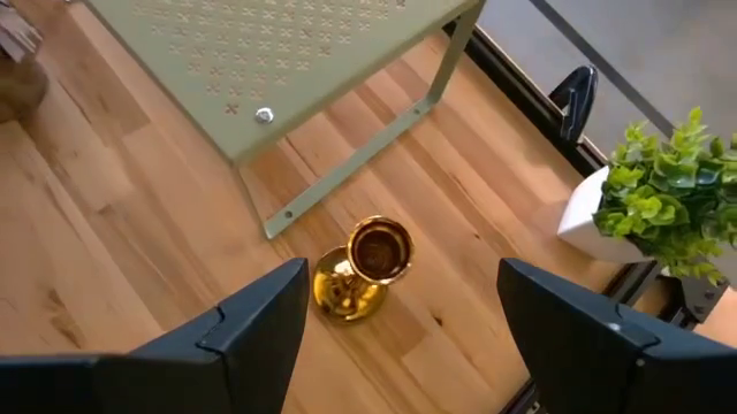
the brass holder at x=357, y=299 less than 100mm from the end effector fingertips
(yes/no)
no
